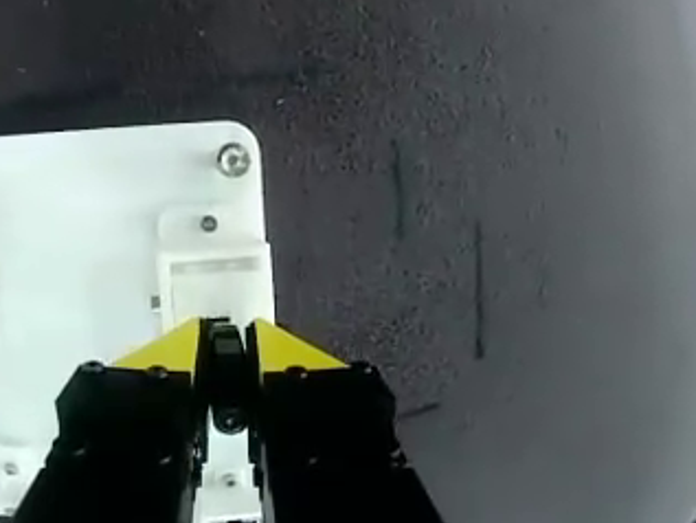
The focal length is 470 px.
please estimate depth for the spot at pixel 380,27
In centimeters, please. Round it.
about 15 cm
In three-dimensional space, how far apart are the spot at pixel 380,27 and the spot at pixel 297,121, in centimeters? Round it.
about 5 cm
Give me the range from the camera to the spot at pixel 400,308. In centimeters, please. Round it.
about 17 cm
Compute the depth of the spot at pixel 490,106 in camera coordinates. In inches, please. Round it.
about 7 in
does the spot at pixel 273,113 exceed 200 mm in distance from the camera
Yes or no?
no
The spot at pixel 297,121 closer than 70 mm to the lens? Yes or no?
no
